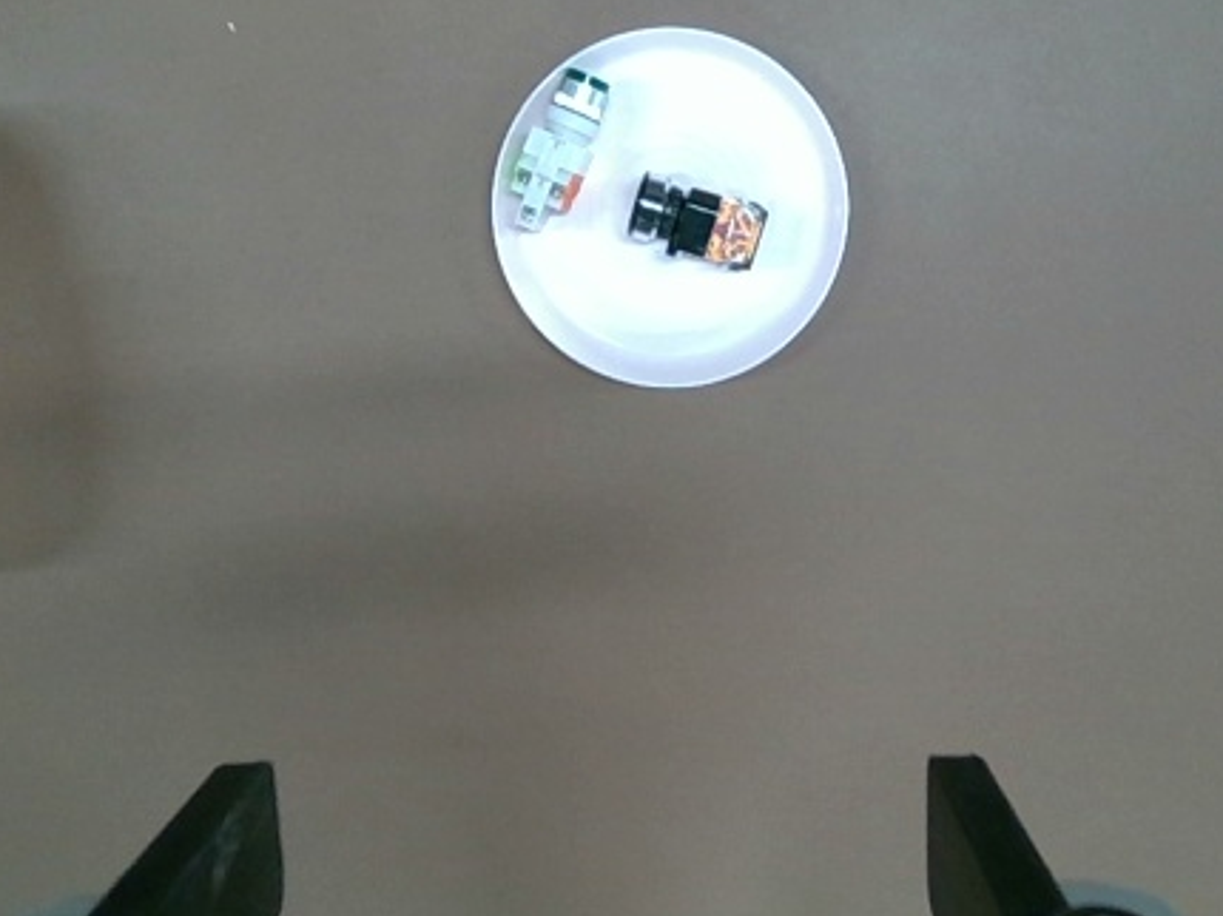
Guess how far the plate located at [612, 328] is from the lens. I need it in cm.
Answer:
59.1 cm.
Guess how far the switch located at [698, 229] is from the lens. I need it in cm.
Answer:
55.8 cm.
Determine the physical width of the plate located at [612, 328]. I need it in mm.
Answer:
186 mm.
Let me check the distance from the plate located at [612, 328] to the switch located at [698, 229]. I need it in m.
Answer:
0.074 m.
